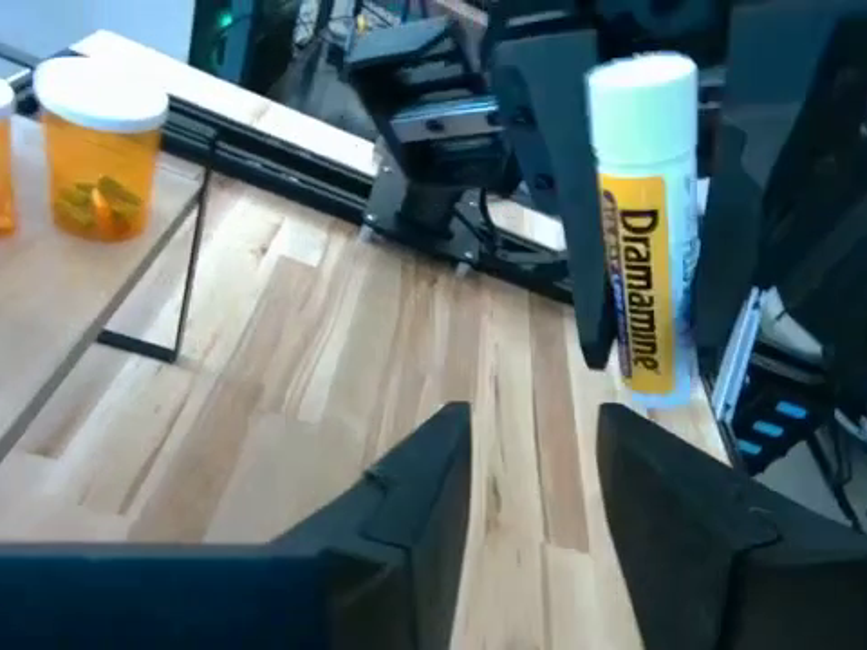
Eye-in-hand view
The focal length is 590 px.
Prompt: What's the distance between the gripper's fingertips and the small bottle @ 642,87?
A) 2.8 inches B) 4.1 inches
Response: A)

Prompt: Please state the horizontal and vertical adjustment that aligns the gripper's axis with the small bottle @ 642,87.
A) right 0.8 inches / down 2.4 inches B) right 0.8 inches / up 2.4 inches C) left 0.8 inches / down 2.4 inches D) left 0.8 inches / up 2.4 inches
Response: B)

